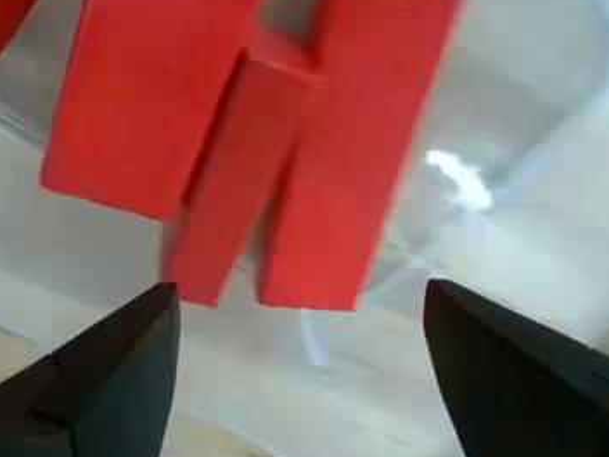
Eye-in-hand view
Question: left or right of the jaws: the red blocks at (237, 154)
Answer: Looks like left.

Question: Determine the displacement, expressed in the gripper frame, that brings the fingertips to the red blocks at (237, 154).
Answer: It's 1.4 centimetres left, 2.4 centimetres up and 2.0 centimetres forward.

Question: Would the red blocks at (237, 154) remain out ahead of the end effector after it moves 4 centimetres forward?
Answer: Nope

